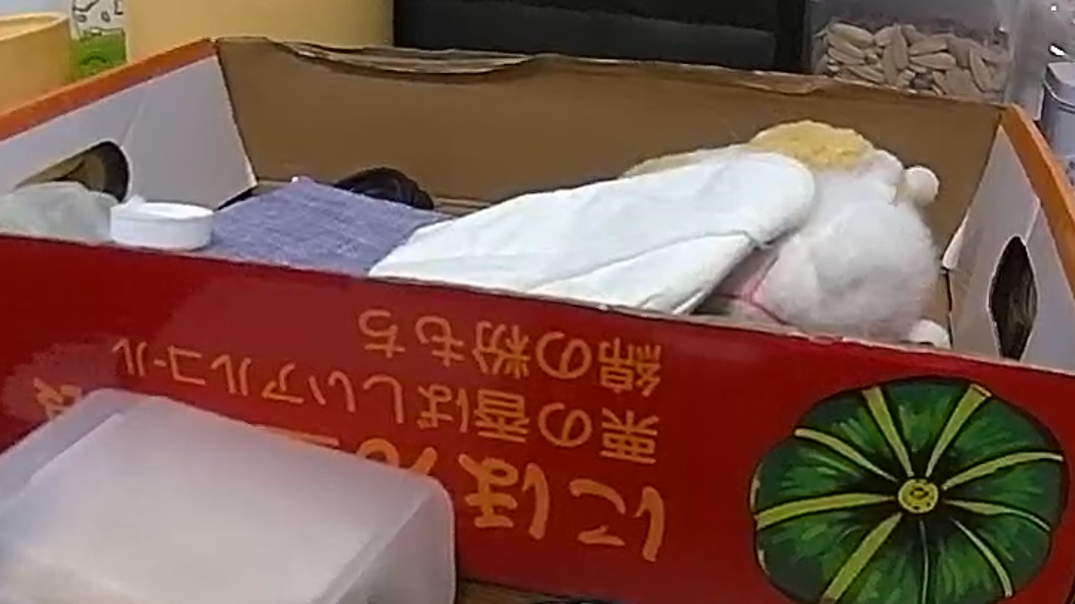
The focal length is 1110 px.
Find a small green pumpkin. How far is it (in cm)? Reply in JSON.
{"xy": [909, 503], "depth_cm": 19.9}
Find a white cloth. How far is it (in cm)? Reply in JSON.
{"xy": [653, 241], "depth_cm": 24.6}
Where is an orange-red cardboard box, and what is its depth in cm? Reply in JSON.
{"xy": [825, 490], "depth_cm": 20.1}
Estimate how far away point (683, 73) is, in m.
0.395
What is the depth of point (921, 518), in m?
0.200
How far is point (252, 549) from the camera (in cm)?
17.8
